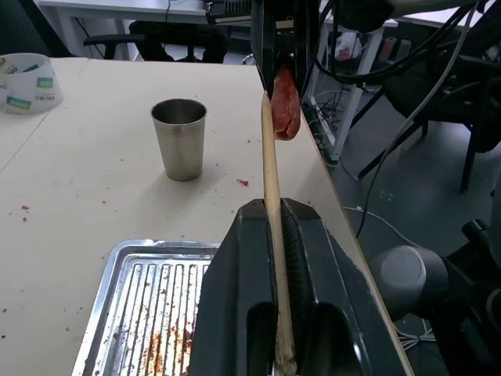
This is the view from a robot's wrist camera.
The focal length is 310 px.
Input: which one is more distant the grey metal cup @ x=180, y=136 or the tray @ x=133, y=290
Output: The grey metal cup.
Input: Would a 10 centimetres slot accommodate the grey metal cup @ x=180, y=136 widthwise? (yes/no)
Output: yes
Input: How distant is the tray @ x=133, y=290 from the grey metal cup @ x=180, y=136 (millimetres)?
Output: Roughly 163 millimetres in a straight line.
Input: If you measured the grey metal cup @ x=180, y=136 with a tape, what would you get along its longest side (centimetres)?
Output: Around 9.8 centimetres long.
